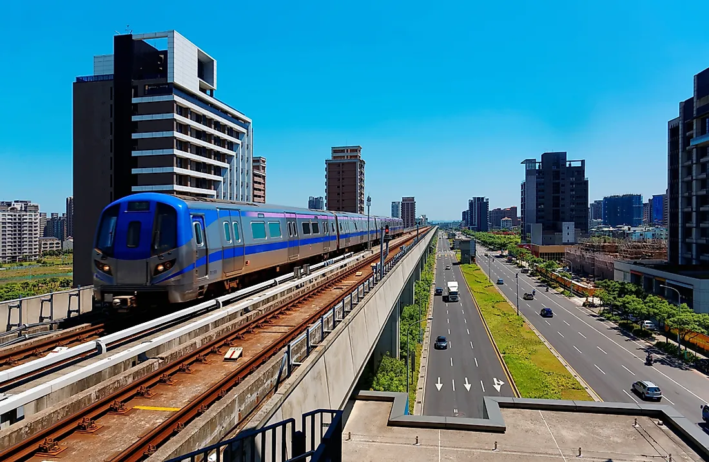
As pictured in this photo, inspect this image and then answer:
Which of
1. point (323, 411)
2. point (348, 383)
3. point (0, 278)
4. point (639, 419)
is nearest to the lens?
point (323, 411)

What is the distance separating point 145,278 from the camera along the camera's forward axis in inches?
429

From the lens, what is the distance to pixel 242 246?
580 inches

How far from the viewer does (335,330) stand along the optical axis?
1014 centimetres

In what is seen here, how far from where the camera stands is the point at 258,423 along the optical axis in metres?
5.79

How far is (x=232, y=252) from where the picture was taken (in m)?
13.9

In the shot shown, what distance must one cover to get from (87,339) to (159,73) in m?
44.5

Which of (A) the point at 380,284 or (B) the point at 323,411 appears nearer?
(B) the point at 323,411

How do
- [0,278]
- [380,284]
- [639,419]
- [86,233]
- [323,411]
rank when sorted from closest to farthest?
[323,411] < [639,419] < [380,284] < [86,233] < [0,278]

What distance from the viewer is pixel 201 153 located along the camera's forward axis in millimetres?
48250

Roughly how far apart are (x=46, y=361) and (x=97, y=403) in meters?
1.25

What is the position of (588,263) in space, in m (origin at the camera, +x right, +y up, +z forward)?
(40.29, -5.67, 74.81)

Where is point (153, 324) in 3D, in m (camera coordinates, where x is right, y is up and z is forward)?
(-4.31, -2.01, 9.32)

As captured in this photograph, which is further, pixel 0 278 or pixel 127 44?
pixel 0 278

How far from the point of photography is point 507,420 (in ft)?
44.5

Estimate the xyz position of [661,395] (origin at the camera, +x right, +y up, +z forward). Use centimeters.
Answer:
(1810, -968, 2556)

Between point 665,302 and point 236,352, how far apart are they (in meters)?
41.4

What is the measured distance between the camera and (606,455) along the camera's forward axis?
1160cm

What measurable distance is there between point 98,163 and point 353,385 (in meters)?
44.6

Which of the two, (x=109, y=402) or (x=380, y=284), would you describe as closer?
(x=109, y=402)

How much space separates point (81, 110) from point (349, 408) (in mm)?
46254

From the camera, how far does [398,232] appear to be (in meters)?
71.8

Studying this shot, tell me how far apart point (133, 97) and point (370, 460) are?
44.7 m
